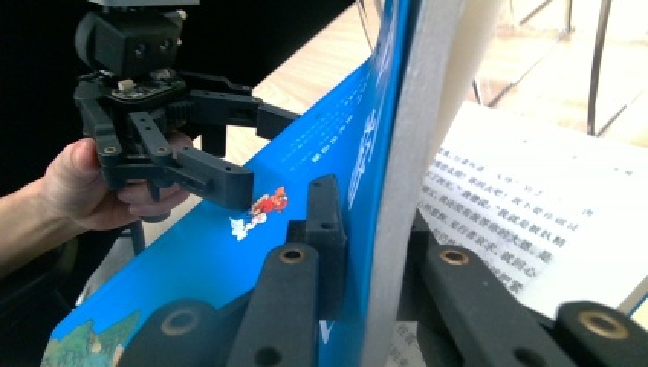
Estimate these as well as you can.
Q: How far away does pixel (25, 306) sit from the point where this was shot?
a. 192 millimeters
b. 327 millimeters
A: b
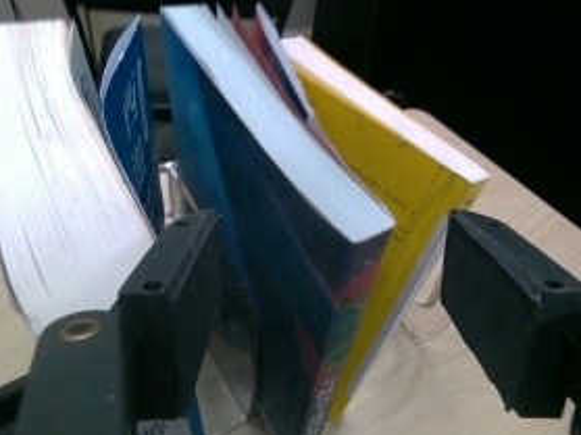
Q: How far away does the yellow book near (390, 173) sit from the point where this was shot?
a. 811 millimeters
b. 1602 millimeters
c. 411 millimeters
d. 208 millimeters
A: d
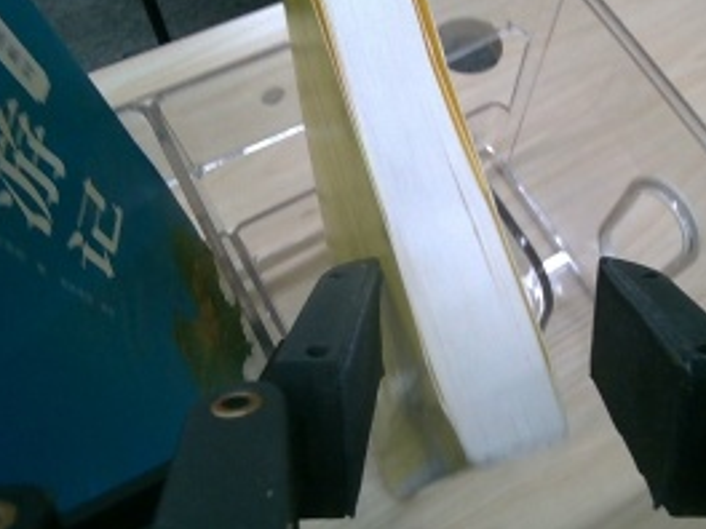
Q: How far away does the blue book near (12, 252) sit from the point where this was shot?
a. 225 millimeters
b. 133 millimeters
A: b
